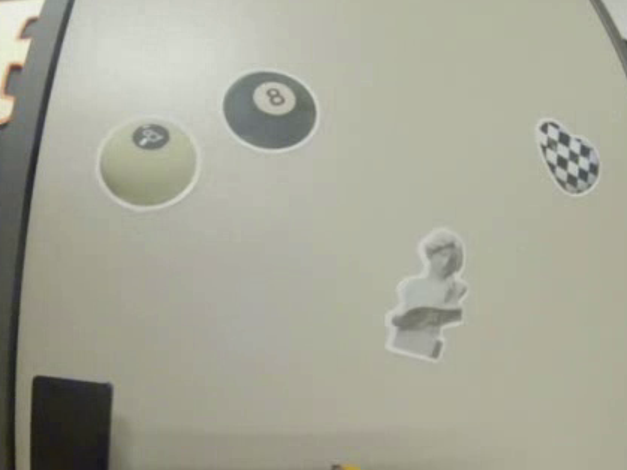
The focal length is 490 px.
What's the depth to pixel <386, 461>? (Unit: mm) 170 mm
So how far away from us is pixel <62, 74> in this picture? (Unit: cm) 17.3 cm
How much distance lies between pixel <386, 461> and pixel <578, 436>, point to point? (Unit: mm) 110 mm
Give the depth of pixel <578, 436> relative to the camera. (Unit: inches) 7.8 in
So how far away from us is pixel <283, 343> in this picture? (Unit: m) 0.170 m
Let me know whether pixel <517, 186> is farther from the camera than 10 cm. Yes
